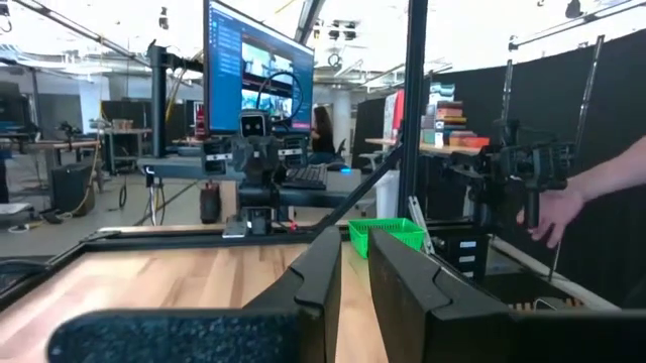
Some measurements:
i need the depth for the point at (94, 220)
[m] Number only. 3.53
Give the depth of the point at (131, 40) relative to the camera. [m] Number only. 4.36
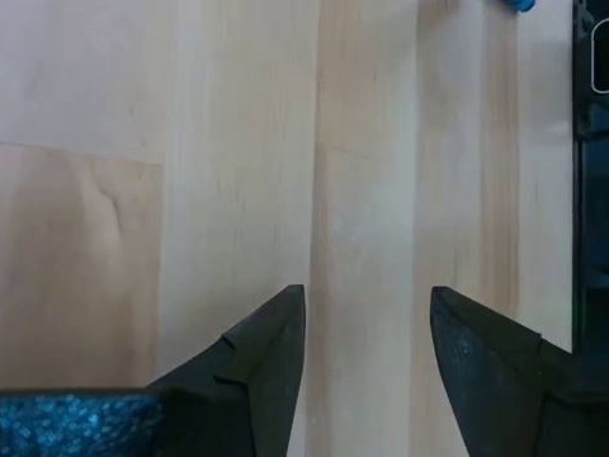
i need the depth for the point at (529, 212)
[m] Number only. 0.20
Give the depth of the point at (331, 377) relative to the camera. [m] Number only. 0.13
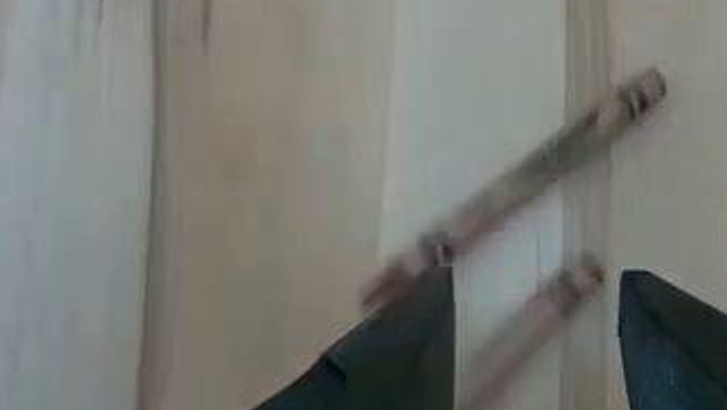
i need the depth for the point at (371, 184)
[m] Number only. 0.17
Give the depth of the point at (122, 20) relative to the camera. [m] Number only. 0.18
